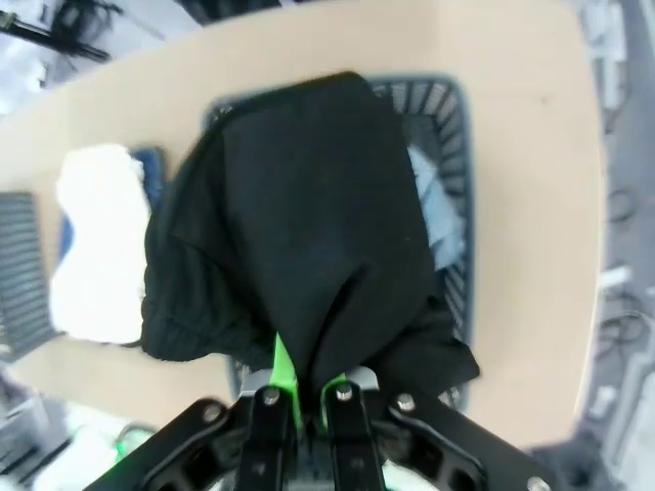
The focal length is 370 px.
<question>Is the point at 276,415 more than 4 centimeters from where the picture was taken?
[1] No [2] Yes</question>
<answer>2</answer>
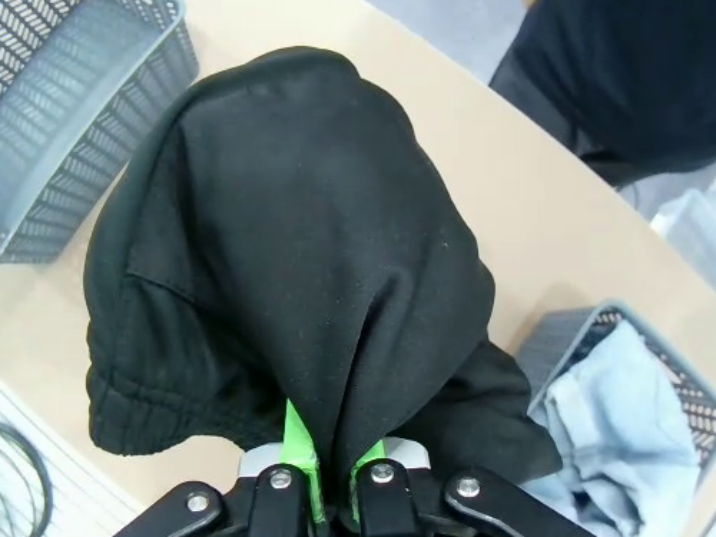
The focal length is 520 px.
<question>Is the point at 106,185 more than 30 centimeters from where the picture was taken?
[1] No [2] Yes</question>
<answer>2</answer>
